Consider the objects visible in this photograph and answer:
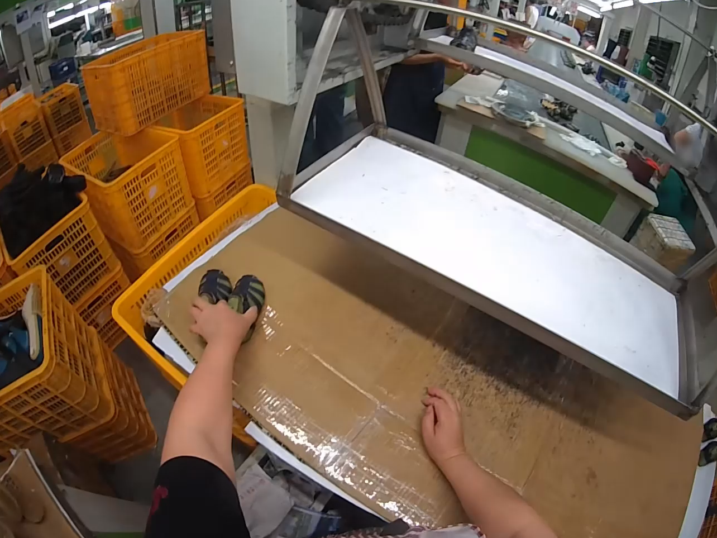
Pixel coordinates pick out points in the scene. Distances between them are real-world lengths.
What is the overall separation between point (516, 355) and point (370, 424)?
1.079ft

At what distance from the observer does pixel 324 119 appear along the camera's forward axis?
207.7cm

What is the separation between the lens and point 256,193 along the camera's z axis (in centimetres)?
104.6

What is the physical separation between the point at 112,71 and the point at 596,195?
2535 millimetres

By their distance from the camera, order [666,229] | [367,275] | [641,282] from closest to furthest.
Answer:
[641,282], [367,275], [666,229]

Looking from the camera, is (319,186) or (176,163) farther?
(176,163)

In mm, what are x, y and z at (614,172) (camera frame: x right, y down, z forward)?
(1452, -518, 1483)

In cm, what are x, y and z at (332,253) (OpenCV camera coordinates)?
(-6.0, -3.5, 80.4)

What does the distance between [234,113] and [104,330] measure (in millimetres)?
1315

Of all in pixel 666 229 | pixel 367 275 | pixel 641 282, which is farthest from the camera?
pixel 666 229

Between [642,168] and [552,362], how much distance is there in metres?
1.749

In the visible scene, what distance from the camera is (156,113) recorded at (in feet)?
4.707

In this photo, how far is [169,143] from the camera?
4.204 ft

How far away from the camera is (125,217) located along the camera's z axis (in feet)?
4.103

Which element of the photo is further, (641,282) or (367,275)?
(367,275)

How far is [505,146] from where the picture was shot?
168.5 centimetres

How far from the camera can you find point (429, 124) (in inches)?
71.54

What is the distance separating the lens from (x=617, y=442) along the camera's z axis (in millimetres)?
504

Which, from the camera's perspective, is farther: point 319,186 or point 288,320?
point 288,320

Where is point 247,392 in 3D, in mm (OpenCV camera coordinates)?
(-197, 224, 567)

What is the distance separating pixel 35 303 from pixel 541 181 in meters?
2.250

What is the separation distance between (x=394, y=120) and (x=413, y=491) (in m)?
1.877

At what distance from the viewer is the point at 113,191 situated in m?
1.143
